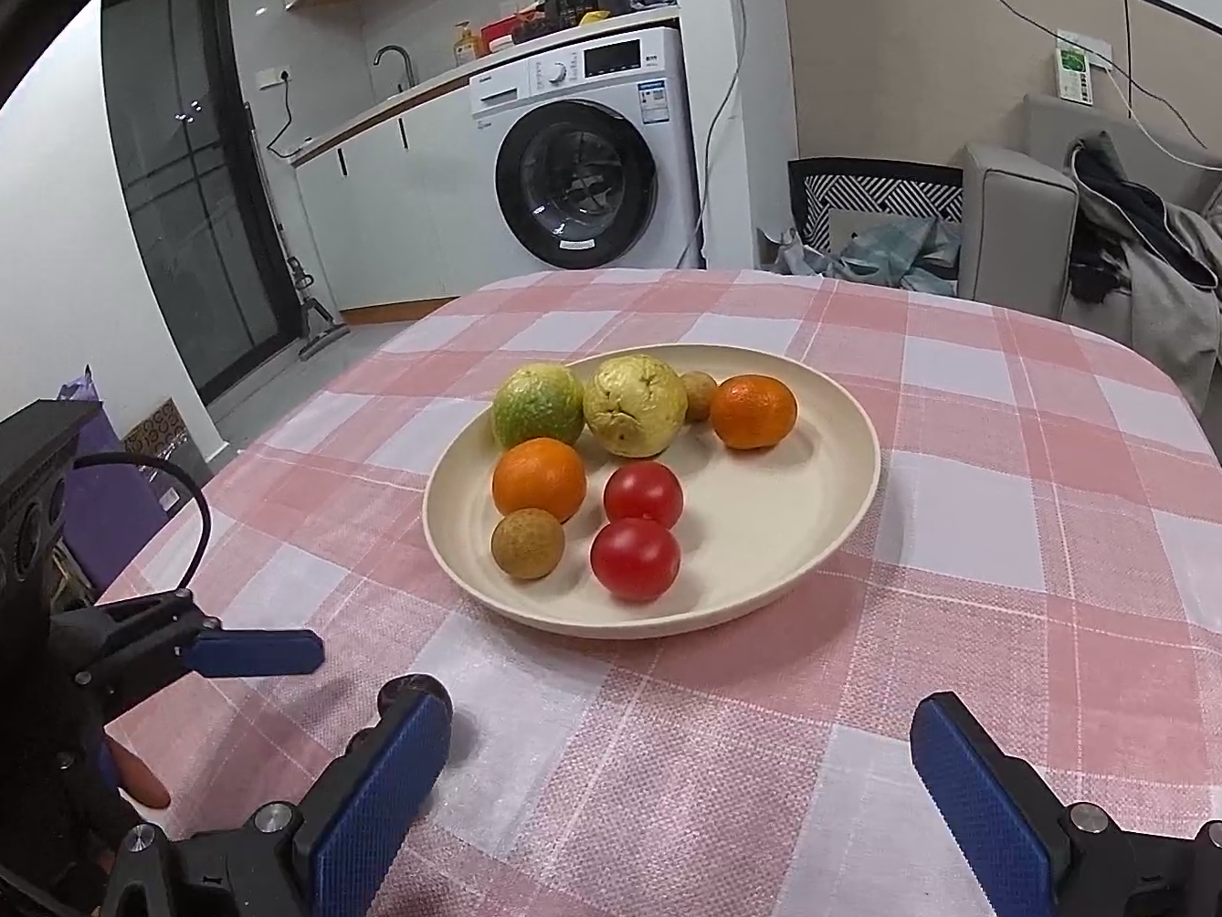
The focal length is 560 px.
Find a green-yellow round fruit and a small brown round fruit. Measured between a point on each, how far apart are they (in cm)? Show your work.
Green-yellow round fruit: at (540, 400), depth ≈ 24.3 cm
Small brown round fruit: at (529, 541), depth ≈ 20.0 cm
Difference in the image plane ≈ 6.4 cm
Depth difference = 24.3 - 20.0 = 4.3 cm
Total distance = sqrt(difference in the image plane^2 + depth difference^2) = sqrt(6.4^2 + 4.3^2) = 7.7 cm
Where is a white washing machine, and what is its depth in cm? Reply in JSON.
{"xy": [585, 145], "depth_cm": 125.4}
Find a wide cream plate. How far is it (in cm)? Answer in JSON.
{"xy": [763, 516], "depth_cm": 22.8}
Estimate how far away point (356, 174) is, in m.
1.479
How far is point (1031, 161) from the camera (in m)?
0.867
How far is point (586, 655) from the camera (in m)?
0.191
